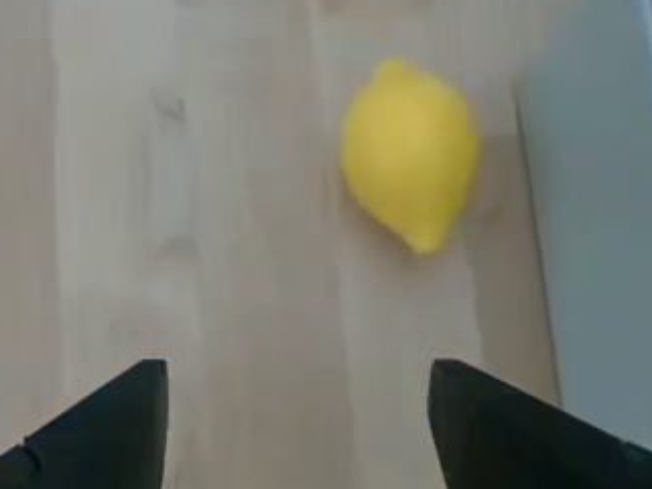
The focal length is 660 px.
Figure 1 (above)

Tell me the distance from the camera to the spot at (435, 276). The spot at (435, 276) sits about 0.232 meters away.
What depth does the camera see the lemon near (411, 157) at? That's 0.200 meters.
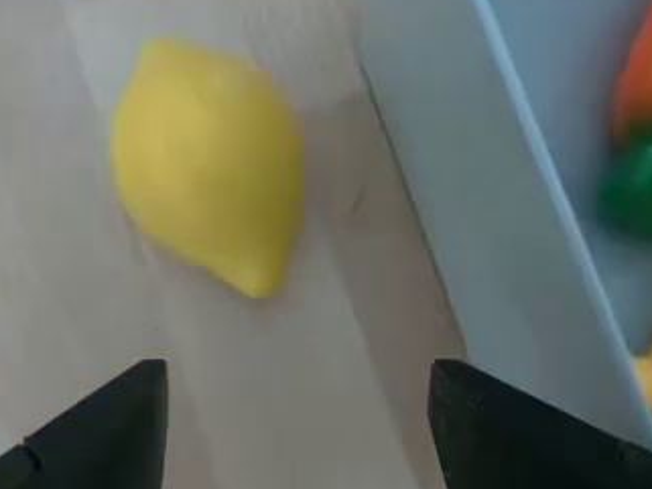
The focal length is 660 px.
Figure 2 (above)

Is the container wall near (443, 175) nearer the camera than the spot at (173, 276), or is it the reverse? The container wall near (443, 175), I think.
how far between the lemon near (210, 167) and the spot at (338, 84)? Roughly 0.059 meters.
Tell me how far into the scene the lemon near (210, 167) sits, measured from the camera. The depth is 0.136 meters.
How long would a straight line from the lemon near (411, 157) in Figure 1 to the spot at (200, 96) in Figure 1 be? Just about 0.082 meters.
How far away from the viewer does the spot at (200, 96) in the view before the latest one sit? Roughly 0.234 meters.
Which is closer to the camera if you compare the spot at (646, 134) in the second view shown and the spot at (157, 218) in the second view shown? The spot at (157, 218) in the second view shown is closest.
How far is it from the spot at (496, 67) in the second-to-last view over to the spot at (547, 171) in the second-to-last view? Roughly 0.047 meters.
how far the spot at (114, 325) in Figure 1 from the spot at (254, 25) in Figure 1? The distance is about 0.120 meters.
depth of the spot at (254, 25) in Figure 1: 0.243 meters or so.
